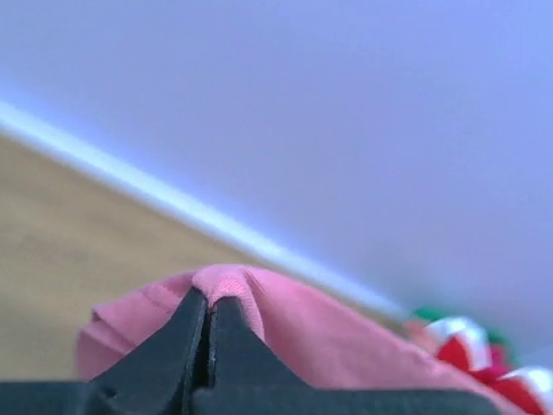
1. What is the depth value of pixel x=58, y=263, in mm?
Close to 575 mm.
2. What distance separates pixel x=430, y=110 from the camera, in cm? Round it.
Close to 65 cm.
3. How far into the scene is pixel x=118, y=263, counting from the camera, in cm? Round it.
It's 63 cm away.
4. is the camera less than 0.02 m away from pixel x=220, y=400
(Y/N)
N
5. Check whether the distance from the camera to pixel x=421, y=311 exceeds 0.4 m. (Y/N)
Y
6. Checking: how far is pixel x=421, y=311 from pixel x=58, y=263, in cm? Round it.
The distance is about 60 cm.
